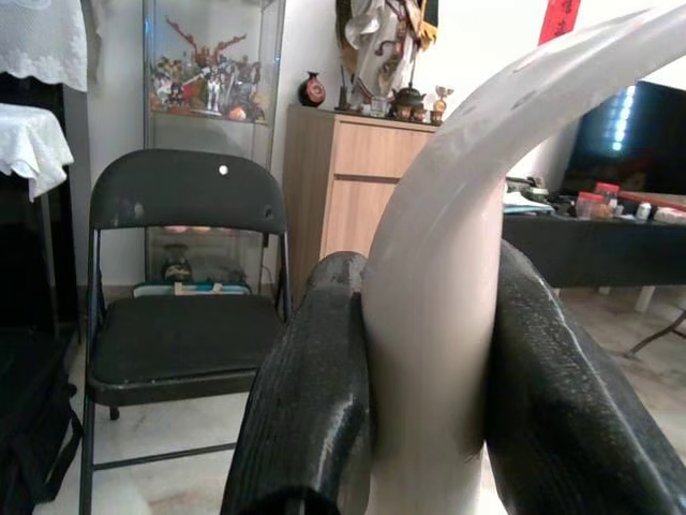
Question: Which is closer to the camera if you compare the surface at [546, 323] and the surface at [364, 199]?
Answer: surface at [546, 323]

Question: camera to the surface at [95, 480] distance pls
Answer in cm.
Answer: 94

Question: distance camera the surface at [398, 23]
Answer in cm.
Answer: 141

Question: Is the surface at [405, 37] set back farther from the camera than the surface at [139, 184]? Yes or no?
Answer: Yes.

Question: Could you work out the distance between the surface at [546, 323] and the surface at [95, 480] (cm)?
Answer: 117

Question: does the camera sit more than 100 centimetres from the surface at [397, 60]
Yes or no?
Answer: Yes.

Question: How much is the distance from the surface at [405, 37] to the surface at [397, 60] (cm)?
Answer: 8

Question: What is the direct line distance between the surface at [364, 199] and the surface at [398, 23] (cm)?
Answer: 62

